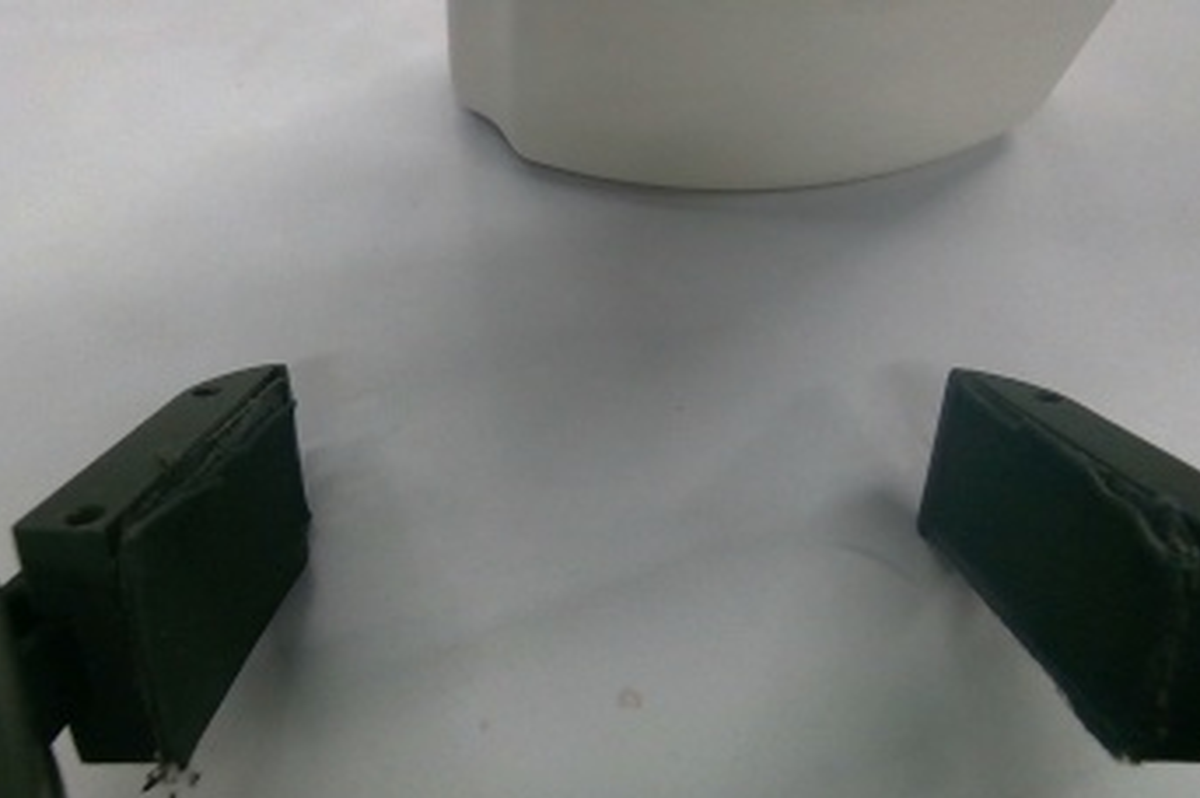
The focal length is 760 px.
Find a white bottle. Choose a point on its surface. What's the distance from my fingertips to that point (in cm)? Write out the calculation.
Where the fingertips would meet: at (634, 434), depth ~ 11.2 cm
White bottle: at (718, 96), depth ~ 10.8 cm
Forward = object depth - fingertip depth = 10.8 - 11.2 = -0.4 cm
Right of the fingertips ~ 1.2 cm
Down from the fingertips ~ -4.8 cm
Total distance = sqrt(forward**2 + right**2 + down**2) = sqrt((-0.4)**2 + 1.2**2 + (-4.8)**2) = 5.0 cm
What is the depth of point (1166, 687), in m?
0.063
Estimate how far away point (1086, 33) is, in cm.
11.4
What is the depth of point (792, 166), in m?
0.121
